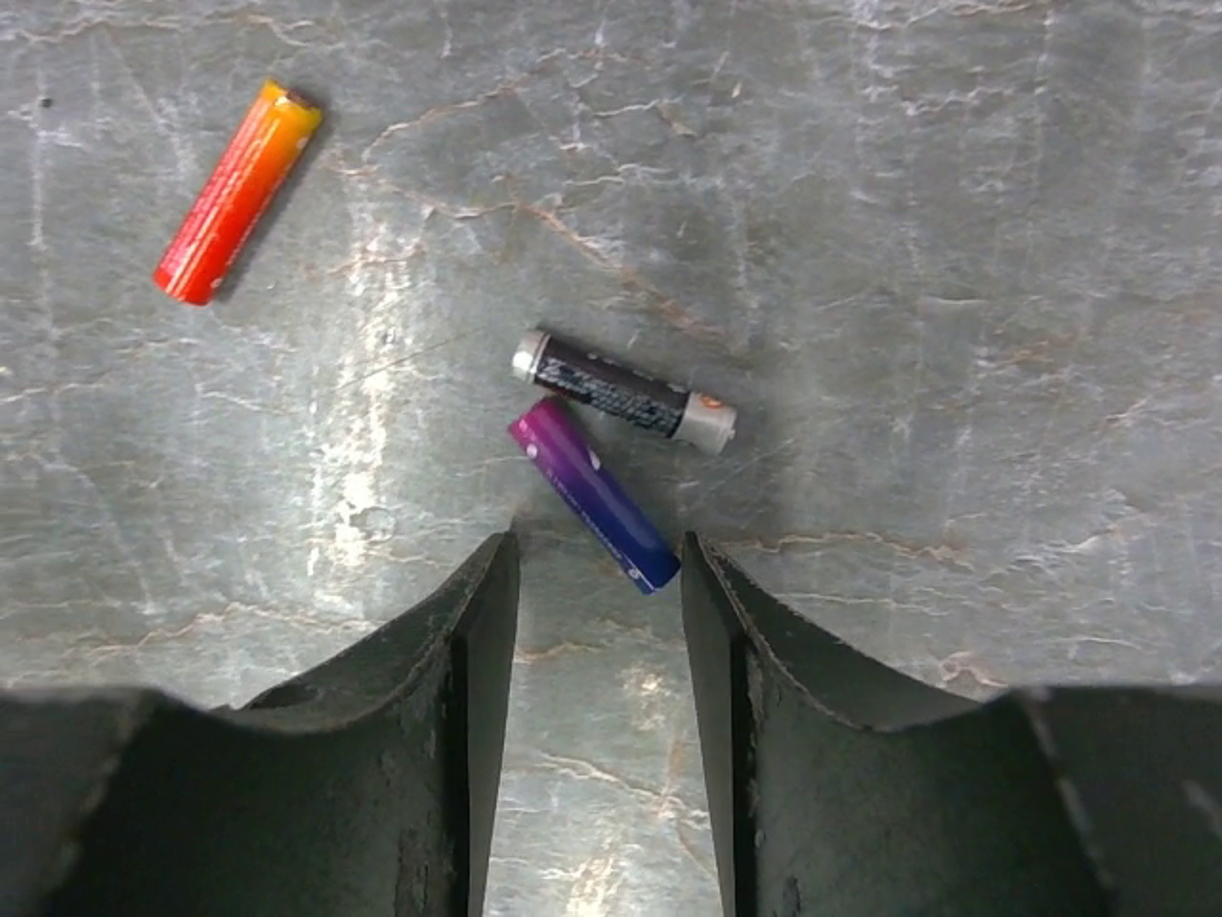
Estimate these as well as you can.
- The small black battery seen at (548, 362) — real length (centimetres)? Round it.
- 4 centimeters.
- Actual length of the purple battery seen at (548, 438), please. (Unit: centimetres) Round it.
- 4 centimeters.
- Can u tell how long the red-orange battery seen at (277, 125) is
(Unit: centimetres) Round it.
- 4 centimeters.
